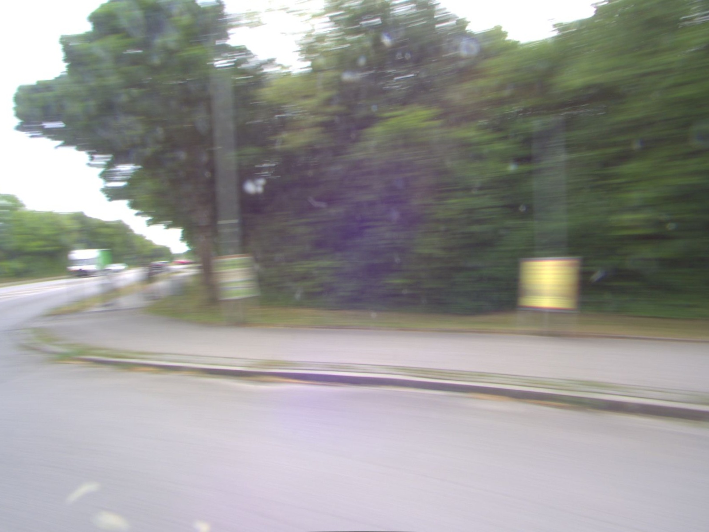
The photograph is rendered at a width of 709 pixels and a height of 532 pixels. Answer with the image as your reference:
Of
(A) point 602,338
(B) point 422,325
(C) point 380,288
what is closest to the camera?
(A) point 602,338

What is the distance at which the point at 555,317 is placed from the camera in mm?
6916

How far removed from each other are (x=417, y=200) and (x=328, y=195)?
143 inches

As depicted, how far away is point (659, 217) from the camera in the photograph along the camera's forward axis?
744cm

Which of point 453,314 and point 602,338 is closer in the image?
point 602,338

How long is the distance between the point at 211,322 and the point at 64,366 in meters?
3.50

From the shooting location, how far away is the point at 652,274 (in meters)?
8.16

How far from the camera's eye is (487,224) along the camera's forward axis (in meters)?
8.94

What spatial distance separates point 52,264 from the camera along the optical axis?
6010cm

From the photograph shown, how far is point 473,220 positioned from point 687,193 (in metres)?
3.57

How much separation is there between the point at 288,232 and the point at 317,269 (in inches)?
51.2

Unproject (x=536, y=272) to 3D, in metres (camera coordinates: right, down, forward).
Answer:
(3.01, 0.11, 7.13)

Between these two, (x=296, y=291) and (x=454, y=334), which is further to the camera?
(x=296, y=291)

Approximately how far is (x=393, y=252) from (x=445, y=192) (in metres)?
1.65

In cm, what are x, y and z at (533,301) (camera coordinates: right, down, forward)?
(295, 56, 711)

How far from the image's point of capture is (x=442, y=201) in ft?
30.3

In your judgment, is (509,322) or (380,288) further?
(380,288)

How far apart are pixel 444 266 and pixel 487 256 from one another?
2.82 feet

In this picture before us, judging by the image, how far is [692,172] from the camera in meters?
7.15

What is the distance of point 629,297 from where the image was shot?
26.6ft

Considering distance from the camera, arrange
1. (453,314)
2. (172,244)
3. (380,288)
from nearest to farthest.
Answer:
(453,314) < (380,288) < (172,244)

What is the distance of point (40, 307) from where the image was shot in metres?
17.8

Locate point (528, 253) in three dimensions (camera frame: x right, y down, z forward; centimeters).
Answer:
(338, -22, 839)
